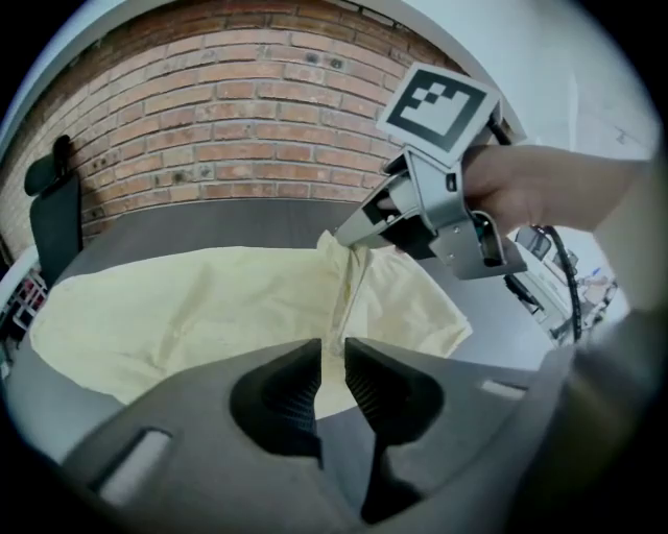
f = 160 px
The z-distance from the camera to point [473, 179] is 8.1 centimeters.
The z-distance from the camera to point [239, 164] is 38.3 centimeters.
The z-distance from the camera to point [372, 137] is 43.7 centimeters.
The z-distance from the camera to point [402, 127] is 8.1 centimeters.
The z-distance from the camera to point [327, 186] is 50.8 centimeters.
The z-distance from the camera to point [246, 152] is 37.0 centimeters.
